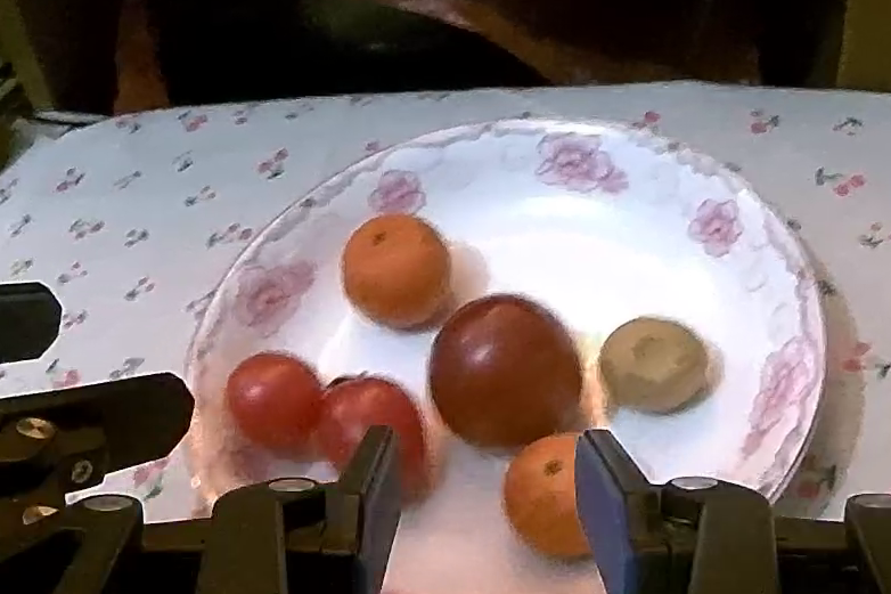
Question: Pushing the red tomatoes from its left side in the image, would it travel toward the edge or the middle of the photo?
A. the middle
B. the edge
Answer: A.

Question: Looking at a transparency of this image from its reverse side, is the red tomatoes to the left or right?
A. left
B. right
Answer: B.

